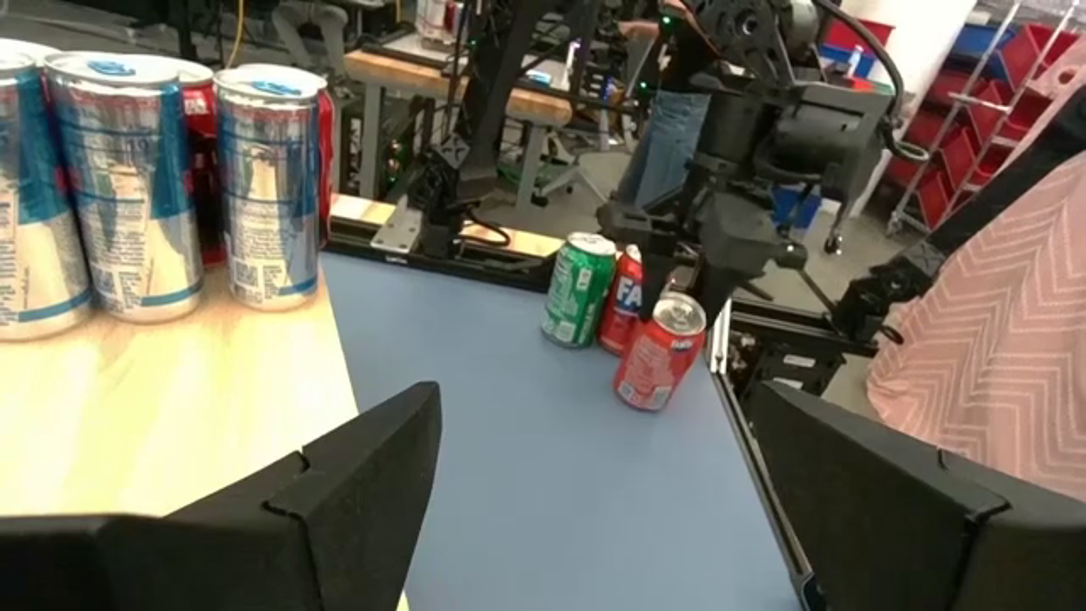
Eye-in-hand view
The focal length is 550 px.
The side of the image the silver-and-blue can at (265, 94) must move toward to reach the red Coke can at (662, 353) is the right.
the on-screen vertical direction for getting the silver-and-blue can at (265, 94) to the red Coke can at (662, 353) is down
Along the camera's depth axis, the red Coke can at (662, 353) relative to the silver-and-blue can at (265, 94) is farther.
